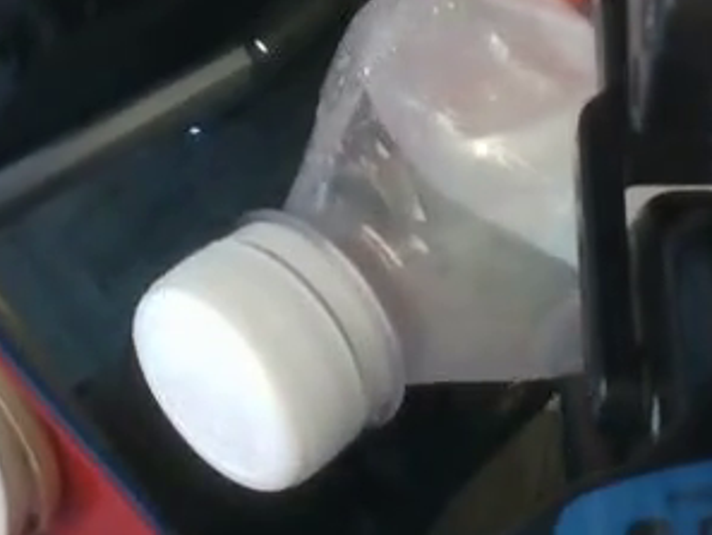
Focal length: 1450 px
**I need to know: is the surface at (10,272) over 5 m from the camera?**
no

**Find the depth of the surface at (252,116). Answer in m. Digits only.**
1.96

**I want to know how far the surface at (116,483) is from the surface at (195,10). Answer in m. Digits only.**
0.62

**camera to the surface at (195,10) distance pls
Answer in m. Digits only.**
1.53

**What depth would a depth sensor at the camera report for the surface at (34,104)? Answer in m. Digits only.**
1.49

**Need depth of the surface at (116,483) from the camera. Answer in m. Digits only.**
1.08

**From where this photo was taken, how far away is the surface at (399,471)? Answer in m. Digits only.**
1.95

